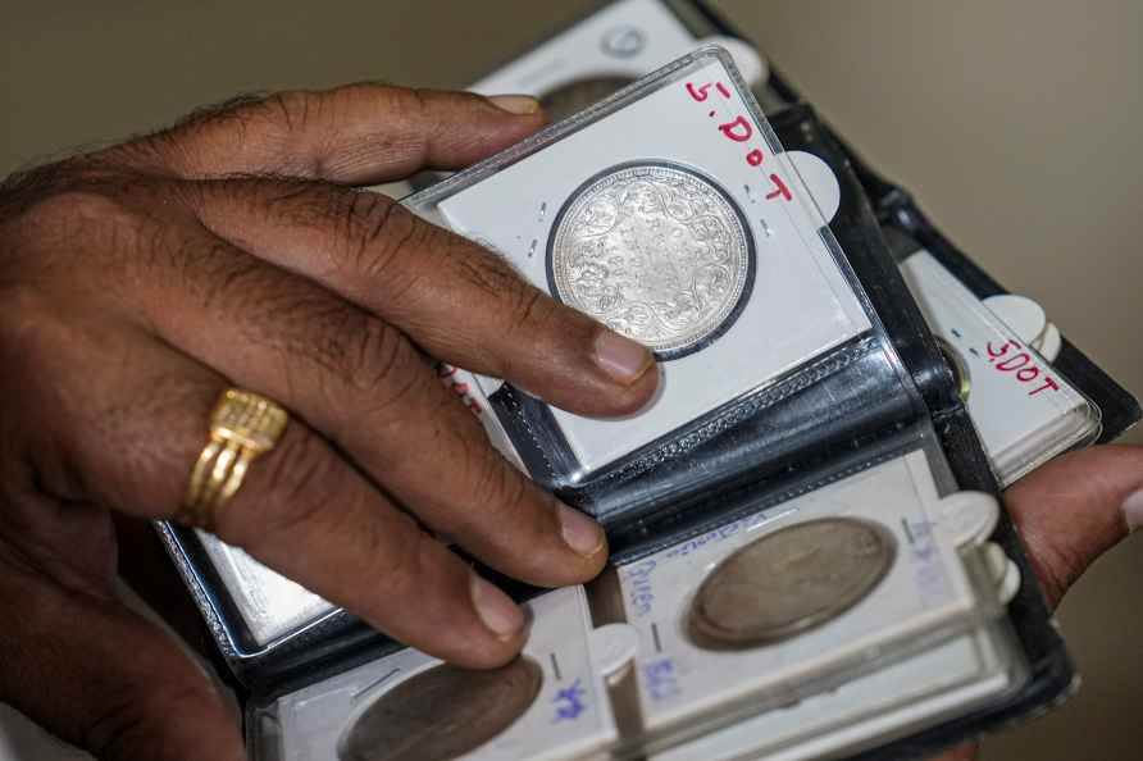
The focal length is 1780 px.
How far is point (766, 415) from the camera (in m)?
0.261
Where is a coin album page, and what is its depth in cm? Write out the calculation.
Location: (725, 668)
Edges: (258, 751), (1007, 572)
Size in pixels = sqrt((1007 - 258)^2 + (751 - 572)^2) = 770 px
Actual size ≈ 10.3 cm
Depth = focal length * actual size / size in pixels = 1780 * 10.3 / 770 = 23.8 cm
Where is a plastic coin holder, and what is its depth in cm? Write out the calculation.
Location: (660, 259)
Edges: (660, 71), (660, 455)
Size in pixels = 455 - 71 = 384 px
Actual size ≈ 5.8 cm
Depth = focal length * actual size / size in pixels = 1780 * 5.8 / 384 = 26.9 cm
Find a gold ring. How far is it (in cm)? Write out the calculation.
Location: (230, 452)
Edges: (189, 524), (263, 396)
Size in pixels = sqrt((263 - 189)^2 + (524 - 396)^2) = 148 px
Actual size ≈ 2.0 cm
Depth = focal length * actual size / size in pixels = 1780 * 2.0 / 148 = 24.1 cm
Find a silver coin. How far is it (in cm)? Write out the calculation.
Location: (652, 255)
Edges: (558, 217), (747, 294)
Size in pixels = sqrt((747 - 558)^2 + (294 - 217)^2) = 204 px
Actual size ≈ 3.1 cm
Depth = focal length * actual size / size in pixels = 1780 * 3.1 / 204 = 27.0 cm
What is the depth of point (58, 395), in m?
0.237
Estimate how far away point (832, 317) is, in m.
0.260
